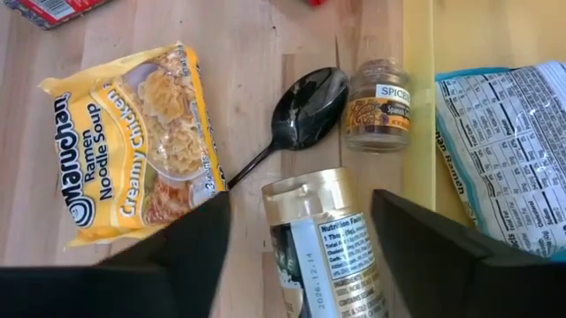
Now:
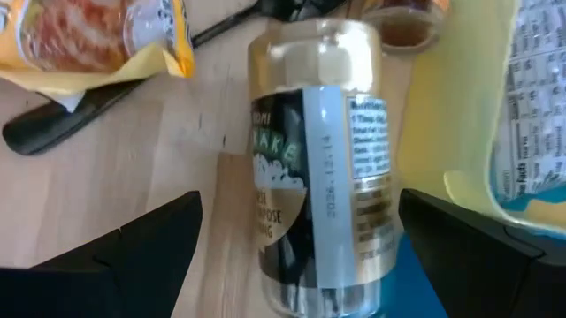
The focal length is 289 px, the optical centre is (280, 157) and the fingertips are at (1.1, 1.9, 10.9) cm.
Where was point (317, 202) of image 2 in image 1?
[311, 298]
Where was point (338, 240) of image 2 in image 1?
out of view
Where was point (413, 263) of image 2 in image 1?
out of view
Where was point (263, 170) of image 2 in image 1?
[279, 274]
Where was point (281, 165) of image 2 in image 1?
[287, 273]
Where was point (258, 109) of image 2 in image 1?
[272, 234]
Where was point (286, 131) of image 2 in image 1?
[287, 250]
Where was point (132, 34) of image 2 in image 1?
[193, 201]
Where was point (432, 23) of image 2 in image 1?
[395, 139]
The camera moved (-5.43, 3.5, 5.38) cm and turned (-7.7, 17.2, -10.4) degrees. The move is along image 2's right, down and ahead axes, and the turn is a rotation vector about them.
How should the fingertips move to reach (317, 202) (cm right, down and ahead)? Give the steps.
Match in image 1: (311, 298)
Lens distortion: small
Corrected for the turn = (311, 298) rotated by (7.7, -17.2, 10.4) degrees = (202, 251)
Disparity in x = 202 − 317 = -115 px
Pixels from centre = 202 − 280 = -78 px
Depth = (focal length × move right − pixels from centre × move ahead) / disparity = (289 × (-5.43) − (-78) × 5.38) / (-115) = (-1569.27 − (-419.64)) / (-115) = -1149.63 / (-115) = 10.0 cm
Right of the camera = (x − centre x) × depth / focal length = (317 − 280) × 10.0 / 289 = 1.3 cm
Down from the camera = (y − centre y) × depth / focal length = (202 − 157) × 10.0 / 289 = 1.6 cm
Offset = (right, down, depth) − fingertips = (1.3, 1.6, 10.0) − (1.1, 1.9, 10.9) = (0.2, -0.3, -0.9) cm
Between the fingers? yes
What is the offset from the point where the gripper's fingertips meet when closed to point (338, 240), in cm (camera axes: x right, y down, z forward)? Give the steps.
Match in image 1: out of view, so can't triangulate
Depth by eye ≈ 10.0 cm
Right of the camera = (x − centre x) × depth / focal length = (338 − 280) × 10.0 / 289 = 2.0 cm
Down from the camera = (y − centre y) × depth / focal length = (240 − 157) × 10.0 / 289 = 2.9 cm
Offset = (right, down, depth) − fingertips = (2.0, 2.9, 10.0) − (1.1, 1.9, 10.9) = (0.9, 1.0, -0.9) cm
Between the fingers? yes
